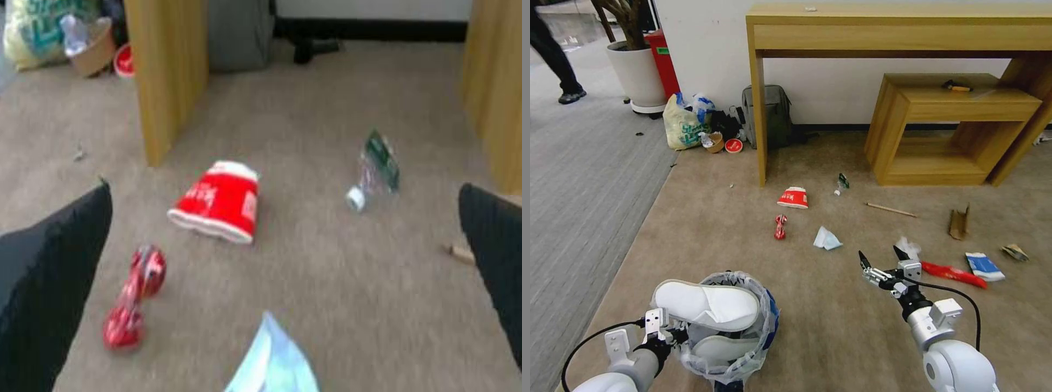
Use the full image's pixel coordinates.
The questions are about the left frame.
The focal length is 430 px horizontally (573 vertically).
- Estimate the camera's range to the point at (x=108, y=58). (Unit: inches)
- 47.1 in.
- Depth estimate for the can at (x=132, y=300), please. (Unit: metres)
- 0.568 m.
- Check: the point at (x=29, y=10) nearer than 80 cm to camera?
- No.
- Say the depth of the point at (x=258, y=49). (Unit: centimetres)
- 116.8 cm.
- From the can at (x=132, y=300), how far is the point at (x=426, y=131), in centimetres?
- 66.6 cm.
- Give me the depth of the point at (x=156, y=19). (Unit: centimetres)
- 80.7 cm.
